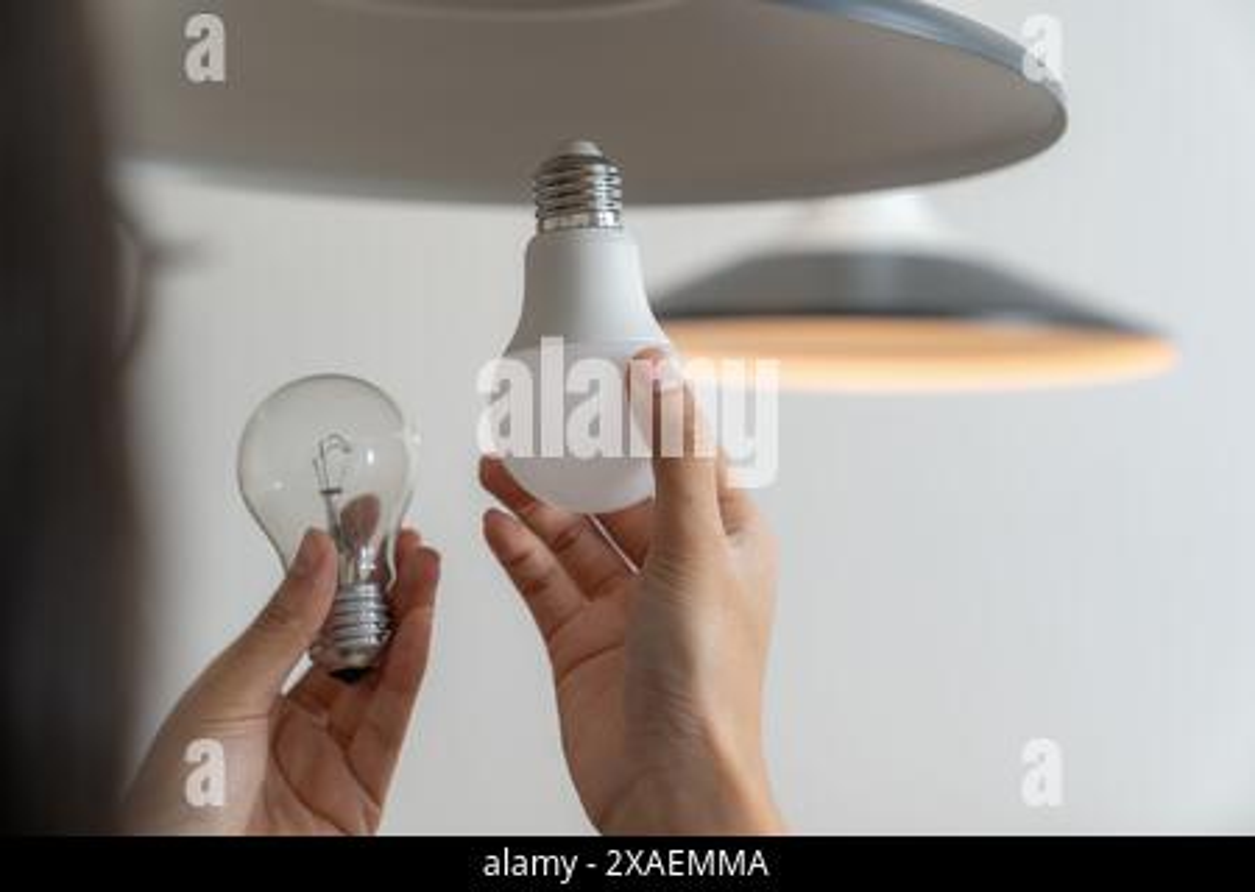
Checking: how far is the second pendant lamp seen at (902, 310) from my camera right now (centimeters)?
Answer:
179.7 cm
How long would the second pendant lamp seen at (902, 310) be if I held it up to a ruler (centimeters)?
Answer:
38.0 cm
